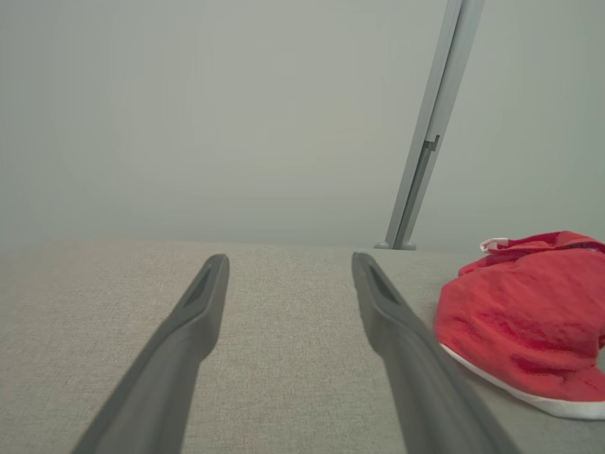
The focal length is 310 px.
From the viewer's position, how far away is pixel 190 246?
0.397 m

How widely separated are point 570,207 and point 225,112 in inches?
33.67

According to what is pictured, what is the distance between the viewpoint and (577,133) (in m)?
0.697

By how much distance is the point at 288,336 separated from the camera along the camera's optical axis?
0.847ft

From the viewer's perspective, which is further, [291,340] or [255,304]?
[255,304]

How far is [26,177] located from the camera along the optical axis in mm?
576

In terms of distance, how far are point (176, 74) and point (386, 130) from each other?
41.5 cm

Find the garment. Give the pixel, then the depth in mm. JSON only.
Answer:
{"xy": [535, 314], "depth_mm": 230}

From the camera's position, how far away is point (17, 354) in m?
0.214

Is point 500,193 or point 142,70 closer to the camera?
point 142,70

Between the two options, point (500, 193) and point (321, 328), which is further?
point (500, 193)

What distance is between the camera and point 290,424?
190 millimetres

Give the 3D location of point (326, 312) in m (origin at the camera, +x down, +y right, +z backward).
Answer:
(0.082, 0.023, -0.292)

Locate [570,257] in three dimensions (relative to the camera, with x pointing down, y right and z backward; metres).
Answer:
(0.025, 0.219, -0.251)

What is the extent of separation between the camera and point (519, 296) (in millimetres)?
241

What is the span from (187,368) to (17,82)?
2.296 ft

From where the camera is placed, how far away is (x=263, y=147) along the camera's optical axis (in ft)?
2.056

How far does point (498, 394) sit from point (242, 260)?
0.281 meters
